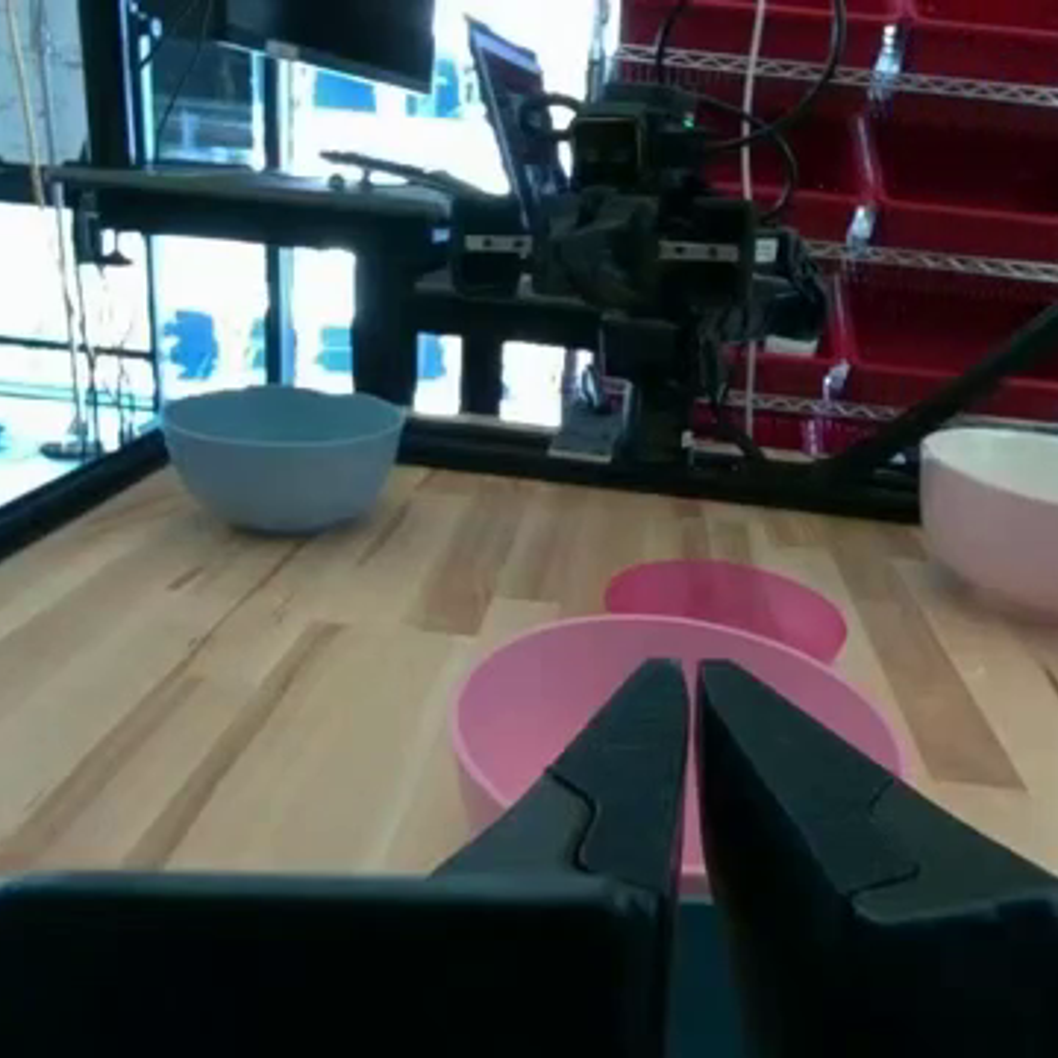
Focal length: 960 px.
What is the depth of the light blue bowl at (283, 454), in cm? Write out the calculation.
Real size ~ 13.3 cm
Opposite edges: (171, 461), (395, 461)
Size in the image = 395 - 171 = 224 px
Depth = focal length * real size / size in the image = 960 * 13.3 / 224 = 57.0 cm
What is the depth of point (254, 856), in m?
0.328
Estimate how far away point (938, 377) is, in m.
2.104
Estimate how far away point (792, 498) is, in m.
0.768
